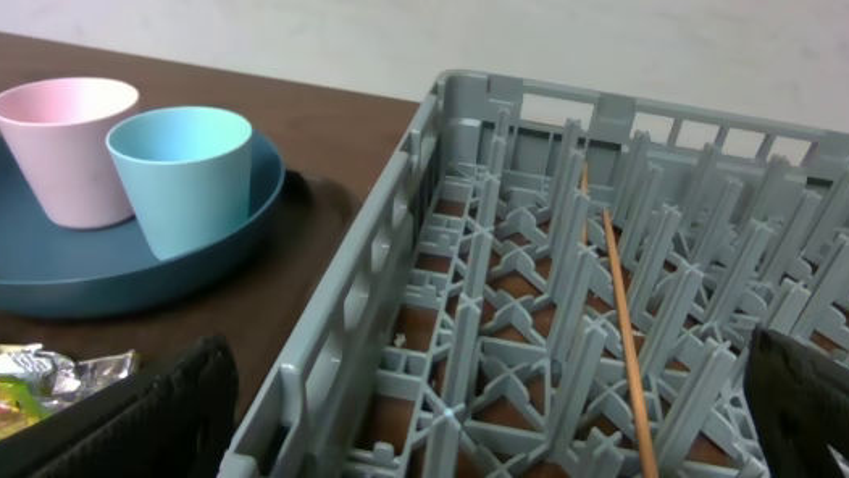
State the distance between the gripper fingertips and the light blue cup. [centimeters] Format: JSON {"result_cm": 31.4}
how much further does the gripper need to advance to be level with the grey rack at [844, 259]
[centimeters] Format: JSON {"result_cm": 19.6}
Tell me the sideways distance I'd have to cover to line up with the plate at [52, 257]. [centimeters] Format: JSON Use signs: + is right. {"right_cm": -26.6}
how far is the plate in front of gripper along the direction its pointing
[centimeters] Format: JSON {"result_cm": 20.0}
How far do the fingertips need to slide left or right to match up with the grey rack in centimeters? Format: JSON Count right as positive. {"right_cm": 21.9}
